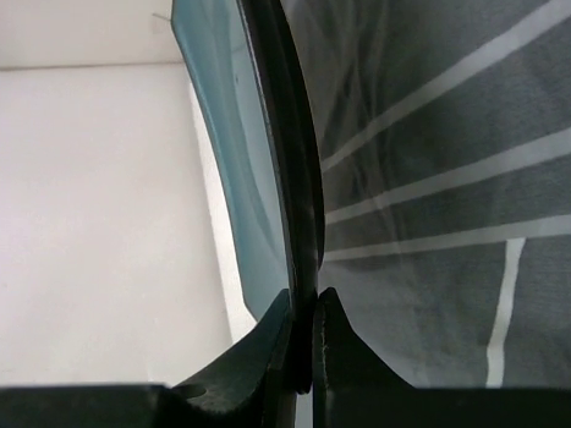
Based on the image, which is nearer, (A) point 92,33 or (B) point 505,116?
(B) point 505,116

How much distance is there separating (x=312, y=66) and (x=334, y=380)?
0.692ft

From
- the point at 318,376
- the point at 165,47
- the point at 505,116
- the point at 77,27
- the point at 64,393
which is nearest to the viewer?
the point at 64,393

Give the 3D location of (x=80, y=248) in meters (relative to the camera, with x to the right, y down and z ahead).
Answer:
(-0.277, 0.048, 0.676)

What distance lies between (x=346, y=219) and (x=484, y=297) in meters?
0.105

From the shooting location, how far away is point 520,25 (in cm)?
12.3

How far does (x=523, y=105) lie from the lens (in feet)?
0.413

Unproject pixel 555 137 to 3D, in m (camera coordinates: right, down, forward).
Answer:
(0.068, -0.019, 0.117)

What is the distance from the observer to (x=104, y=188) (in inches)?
27.29

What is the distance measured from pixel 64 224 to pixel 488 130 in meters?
0.644

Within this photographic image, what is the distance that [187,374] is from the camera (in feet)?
2.276

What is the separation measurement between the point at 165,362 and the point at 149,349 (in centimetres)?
2.9

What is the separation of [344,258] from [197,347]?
0.496 metres

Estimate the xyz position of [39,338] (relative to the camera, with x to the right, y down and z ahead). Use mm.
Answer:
(-321, 163, 651)

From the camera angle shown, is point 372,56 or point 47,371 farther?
point 47,371

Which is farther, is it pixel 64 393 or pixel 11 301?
pixel 11 301

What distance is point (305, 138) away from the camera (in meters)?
0.113

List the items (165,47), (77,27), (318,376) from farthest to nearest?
(165,47) > (77,27) > (318,376)

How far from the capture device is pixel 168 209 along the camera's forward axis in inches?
28.02

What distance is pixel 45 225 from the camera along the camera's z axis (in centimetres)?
66.8

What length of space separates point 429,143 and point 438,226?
0.099ft

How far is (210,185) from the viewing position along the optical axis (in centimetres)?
68.8

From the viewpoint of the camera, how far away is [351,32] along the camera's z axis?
0.700 feet
